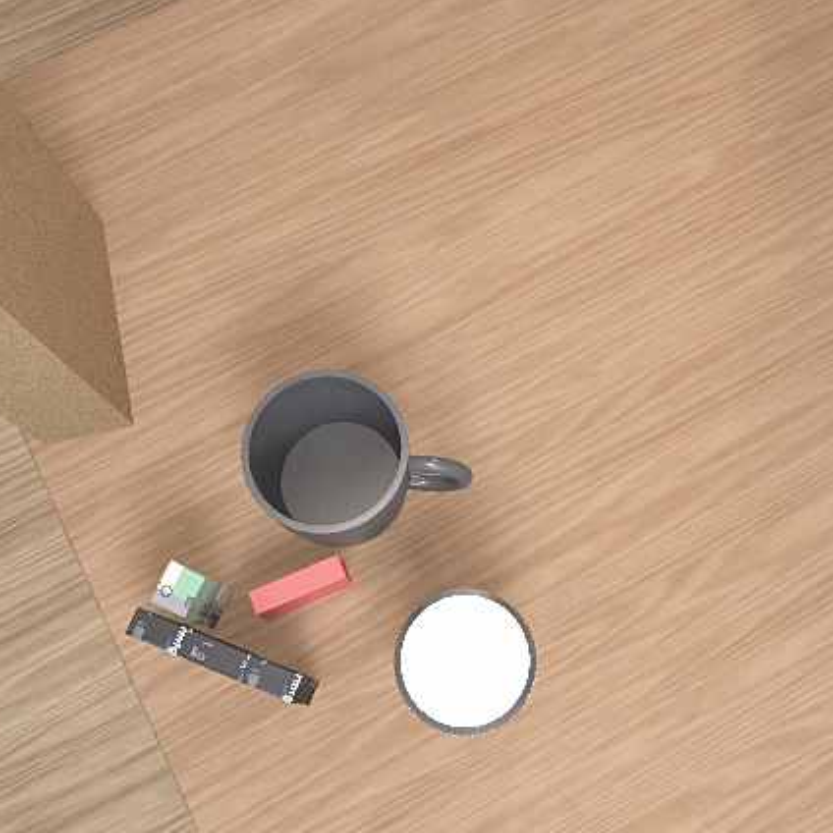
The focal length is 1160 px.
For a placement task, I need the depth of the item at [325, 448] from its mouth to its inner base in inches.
3
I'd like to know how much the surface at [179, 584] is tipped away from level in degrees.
0
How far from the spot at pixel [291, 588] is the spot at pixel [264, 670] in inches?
2
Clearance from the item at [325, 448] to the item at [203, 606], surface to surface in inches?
2
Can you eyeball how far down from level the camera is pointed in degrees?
75
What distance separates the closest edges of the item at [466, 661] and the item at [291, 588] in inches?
2
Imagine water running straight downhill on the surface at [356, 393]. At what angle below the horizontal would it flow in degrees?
88
